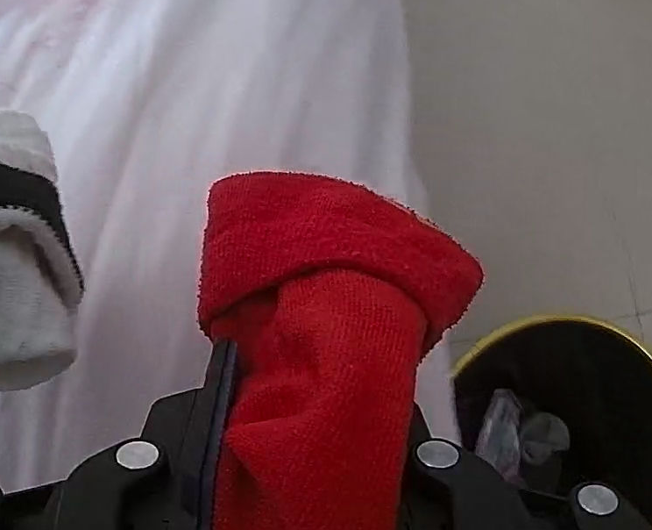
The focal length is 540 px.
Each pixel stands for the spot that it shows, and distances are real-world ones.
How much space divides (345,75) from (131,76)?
0.342ft

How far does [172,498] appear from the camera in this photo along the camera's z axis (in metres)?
0.070

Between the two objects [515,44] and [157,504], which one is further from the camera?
[515,44]

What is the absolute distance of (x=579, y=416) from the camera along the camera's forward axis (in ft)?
1.807

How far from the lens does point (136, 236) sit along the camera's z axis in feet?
0.612

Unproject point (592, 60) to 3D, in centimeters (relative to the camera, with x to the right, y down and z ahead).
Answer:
(48.1, -35.0, 82.1)

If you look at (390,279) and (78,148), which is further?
(78,148)

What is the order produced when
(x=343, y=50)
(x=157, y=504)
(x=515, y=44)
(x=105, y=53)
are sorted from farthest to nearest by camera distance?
(x=515, y=44), (x=343, y=50), (x=105, y=53), (x=157, y=504)

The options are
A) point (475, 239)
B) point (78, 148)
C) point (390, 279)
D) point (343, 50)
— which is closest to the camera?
point (390, 279)

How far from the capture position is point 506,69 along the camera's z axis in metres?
0.824

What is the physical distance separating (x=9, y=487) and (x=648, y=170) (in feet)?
2.908

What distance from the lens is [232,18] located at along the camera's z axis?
23.7cm

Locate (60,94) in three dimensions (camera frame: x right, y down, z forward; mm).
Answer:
(-121, -77, 215)

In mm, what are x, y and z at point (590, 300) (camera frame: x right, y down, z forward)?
(365, 54, 680)

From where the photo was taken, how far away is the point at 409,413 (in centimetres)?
8.4

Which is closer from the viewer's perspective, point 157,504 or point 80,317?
point 157,504

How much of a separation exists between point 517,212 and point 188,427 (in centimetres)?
72.2

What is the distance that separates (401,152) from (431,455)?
210 millimetres

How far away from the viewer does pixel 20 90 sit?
0.219m

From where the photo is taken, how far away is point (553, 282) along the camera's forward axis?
0.693 metres

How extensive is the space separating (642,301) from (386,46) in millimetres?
584

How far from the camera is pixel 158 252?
0.608ft

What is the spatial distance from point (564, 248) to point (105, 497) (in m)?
0.744
